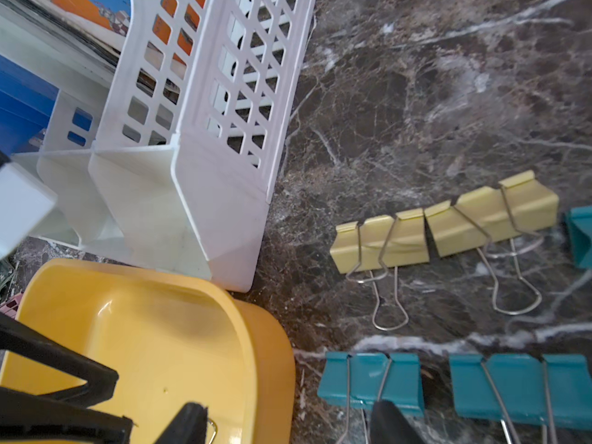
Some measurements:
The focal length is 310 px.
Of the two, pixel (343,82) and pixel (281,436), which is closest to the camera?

pixel (281,436)

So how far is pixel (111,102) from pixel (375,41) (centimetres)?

18.5 centimeters

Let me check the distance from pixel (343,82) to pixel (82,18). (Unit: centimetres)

18.0 centimeters

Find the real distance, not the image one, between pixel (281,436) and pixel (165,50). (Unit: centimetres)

25.8 centimeters

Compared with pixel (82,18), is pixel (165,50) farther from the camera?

yes

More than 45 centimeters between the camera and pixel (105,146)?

no

